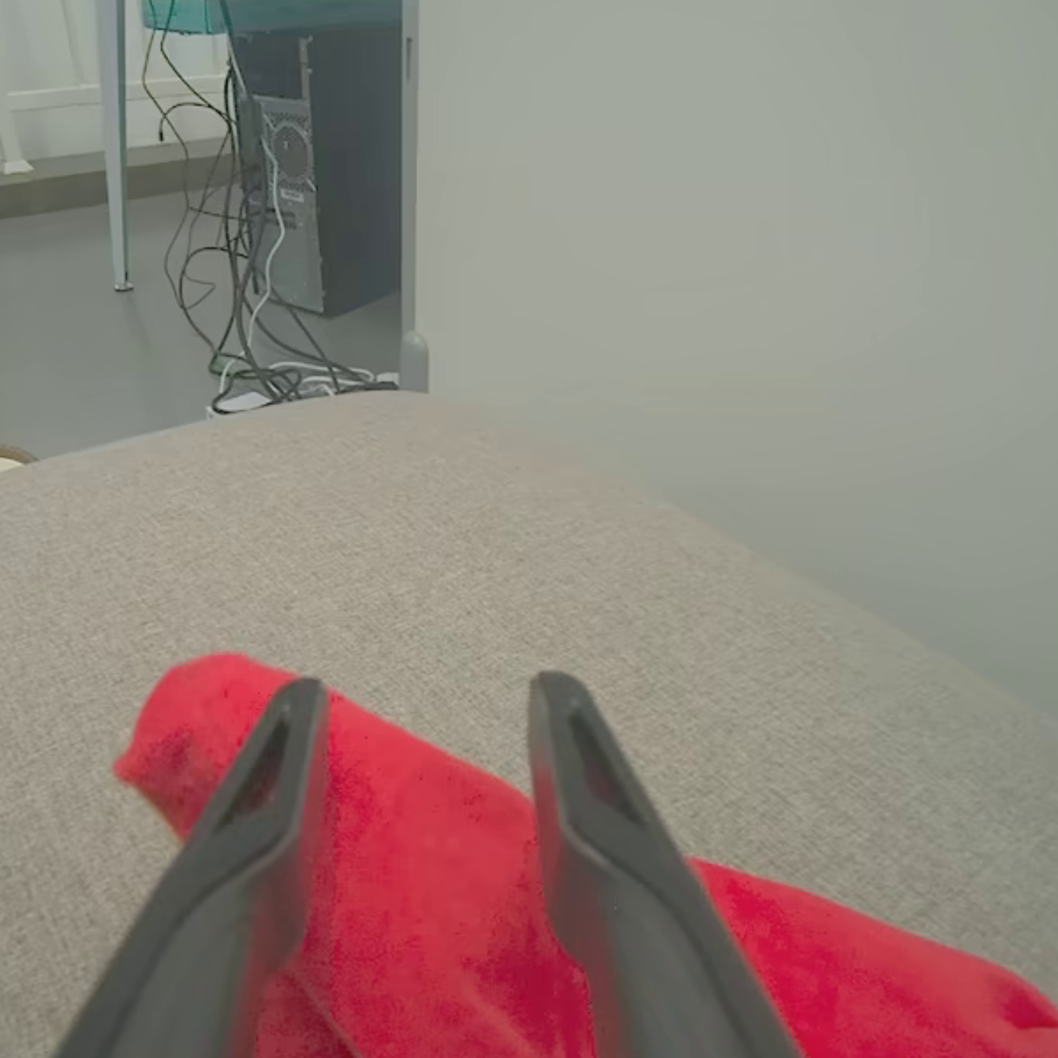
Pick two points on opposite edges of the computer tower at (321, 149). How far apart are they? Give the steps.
True size ≈ 43.7 cm
Opposite edges: (317, 29), (328, 315)
Size in pixels = √((328 − 317)² + (315 − 29)²) = 286 px
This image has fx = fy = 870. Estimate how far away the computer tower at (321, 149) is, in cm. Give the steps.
Depth = focal length × true size ÷ size in pixels = 870 × 43.7 ÷ 286 = 132.9 cm
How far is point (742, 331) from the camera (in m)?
0.63
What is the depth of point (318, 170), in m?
1.38
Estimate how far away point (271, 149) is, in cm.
137.9
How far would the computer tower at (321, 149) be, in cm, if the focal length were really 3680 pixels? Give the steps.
Depth = focal length × true size ÷ size in pixels = 3680 × 43.7 ÷ 286 = 562.3 cm
